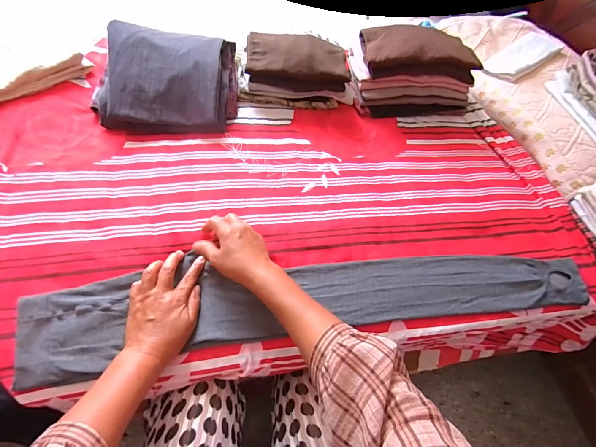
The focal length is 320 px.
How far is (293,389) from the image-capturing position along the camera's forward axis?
49.8 centimetres

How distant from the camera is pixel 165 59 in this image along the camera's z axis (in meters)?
0.657

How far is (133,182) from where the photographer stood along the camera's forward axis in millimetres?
578

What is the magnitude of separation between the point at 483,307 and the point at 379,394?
0.338 m

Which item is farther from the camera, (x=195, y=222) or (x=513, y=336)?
(x=513, y=336)

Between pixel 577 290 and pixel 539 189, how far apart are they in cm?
23.5

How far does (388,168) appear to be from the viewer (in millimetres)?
684

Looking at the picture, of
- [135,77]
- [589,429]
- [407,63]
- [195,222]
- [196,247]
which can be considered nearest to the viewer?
[196,247]

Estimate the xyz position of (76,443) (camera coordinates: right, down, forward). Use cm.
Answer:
(-20.2, 20.2, 29.2)

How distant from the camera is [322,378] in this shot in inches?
13.50

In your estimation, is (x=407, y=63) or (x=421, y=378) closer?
(x=407, y=63)

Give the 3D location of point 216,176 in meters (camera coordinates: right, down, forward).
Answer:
(-0.157, -0.091, 0.616)

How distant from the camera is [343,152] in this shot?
0.703 metres

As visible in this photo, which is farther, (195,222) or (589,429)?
(589,429)

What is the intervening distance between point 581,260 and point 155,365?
2.492 feet

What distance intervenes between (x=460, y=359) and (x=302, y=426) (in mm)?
404

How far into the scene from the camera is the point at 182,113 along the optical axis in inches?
25.55

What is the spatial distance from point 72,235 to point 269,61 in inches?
20.63

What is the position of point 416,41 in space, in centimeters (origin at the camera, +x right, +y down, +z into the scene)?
(27.5, -42.0, 73.9)

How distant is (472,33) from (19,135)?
119.2 centimetres

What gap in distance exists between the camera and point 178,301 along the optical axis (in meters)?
0.458

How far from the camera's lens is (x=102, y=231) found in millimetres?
520

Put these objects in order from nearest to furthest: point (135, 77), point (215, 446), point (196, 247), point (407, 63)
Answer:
point (215, 446)
point (196, 247)
point (135, 77)
point (407, 63)
